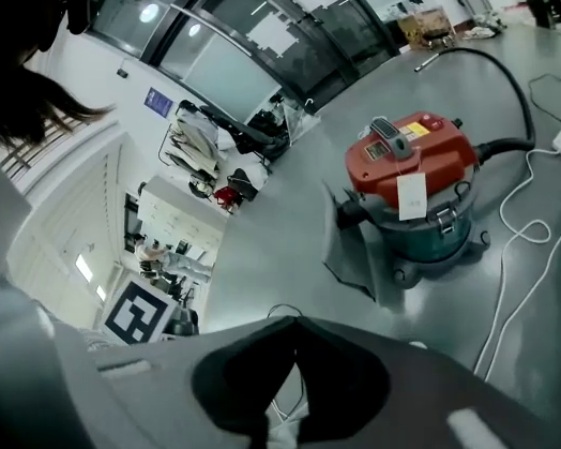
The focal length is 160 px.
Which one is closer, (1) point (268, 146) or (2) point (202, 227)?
(1) point (268, 146)

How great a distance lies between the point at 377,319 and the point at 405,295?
0.436 feet

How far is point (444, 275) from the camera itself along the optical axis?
13.83 inches

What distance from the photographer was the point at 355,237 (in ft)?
1.565

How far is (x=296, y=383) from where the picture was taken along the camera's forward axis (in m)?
0.514

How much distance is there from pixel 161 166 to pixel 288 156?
2202 mm

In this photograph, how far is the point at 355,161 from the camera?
0.313 metres

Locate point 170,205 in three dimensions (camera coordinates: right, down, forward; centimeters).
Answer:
(-189.7, -35.3, 255.8)

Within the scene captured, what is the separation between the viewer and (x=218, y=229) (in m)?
3.031

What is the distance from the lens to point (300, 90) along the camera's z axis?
6.482ft

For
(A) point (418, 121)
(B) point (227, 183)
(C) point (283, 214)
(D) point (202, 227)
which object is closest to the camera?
(A) point (418, 121)

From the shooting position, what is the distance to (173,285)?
11.663 feet

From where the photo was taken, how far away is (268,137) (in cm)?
212.1

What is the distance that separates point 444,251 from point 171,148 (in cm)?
287.6

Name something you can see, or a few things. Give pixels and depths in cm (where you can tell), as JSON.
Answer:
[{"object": "white cable", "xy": [524, 233]}, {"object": "flat grey panel", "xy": [350, 250], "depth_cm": 38.1}, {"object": "black hose", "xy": [517, 91]}, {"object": "vacuum cleaner", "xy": [413, 183], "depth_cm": 21.7}]

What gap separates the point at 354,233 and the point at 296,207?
81.6cm

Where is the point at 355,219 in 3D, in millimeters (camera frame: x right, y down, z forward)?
(162, -13, 326)

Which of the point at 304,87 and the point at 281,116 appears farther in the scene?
the point at 281,116
